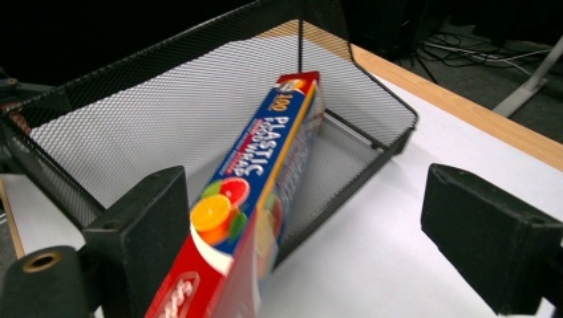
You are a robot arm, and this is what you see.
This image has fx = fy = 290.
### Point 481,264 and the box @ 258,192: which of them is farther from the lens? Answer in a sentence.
In this photo, of point 481,264 and the box @ 258,192, the more distant one is the box @ 258,192.

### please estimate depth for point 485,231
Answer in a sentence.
The estimated depth of point 485,231 from the camera is 7.1 centimeters.

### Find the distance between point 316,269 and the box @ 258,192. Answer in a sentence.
Going straight from point 316,269 to the box @ 258,192 covers 12.0 centimeters.

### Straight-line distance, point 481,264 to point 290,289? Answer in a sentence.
Point 290,289 lies at a distance from point 481,264 of about 21.7 centimeters.

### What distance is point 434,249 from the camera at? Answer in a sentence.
In camera coordinates, point 434,249 has a depth of 28.3 centimeters.

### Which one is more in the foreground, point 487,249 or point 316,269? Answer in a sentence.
Of point 487,249 and point 316,269, the lower depth value goes to point 487,249.

